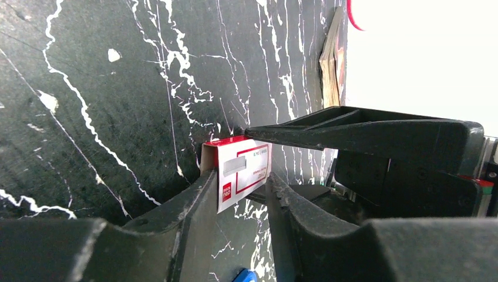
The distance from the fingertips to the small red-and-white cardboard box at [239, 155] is 0.013 m.
